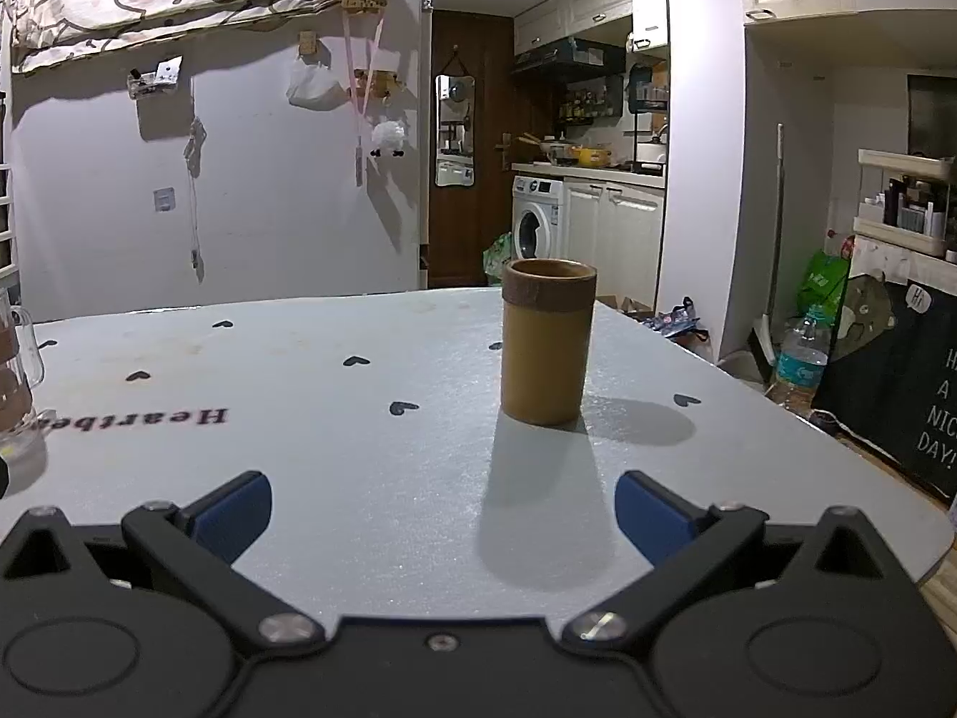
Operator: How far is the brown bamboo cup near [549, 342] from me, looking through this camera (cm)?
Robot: 39.0 cm
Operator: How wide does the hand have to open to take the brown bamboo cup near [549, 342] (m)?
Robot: 0.068 m
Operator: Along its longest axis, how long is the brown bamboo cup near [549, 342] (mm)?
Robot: 136 mm
